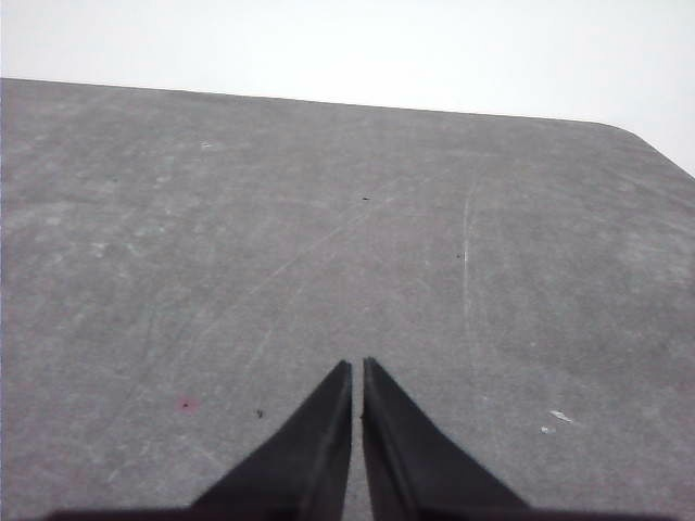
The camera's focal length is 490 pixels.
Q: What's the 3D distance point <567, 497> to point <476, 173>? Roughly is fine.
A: roughly 14 inches
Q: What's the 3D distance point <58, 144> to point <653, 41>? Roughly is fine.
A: roughly 28 inches
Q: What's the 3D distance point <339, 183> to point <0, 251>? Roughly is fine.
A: roughly 11 inches
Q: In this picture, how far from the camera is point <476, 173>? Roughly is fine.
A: Roughly 21 inches from the viewpoint.
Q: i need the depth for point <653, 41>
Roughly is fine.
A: The camera is 25 inches from point <653, 41>.
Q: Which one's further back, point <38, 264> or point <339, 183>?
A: Point <339, 183>, by depth.
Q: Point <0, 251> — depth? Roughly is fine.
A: Maybe 14 inches.
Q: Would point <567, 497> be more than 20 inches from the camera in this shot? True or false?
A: false
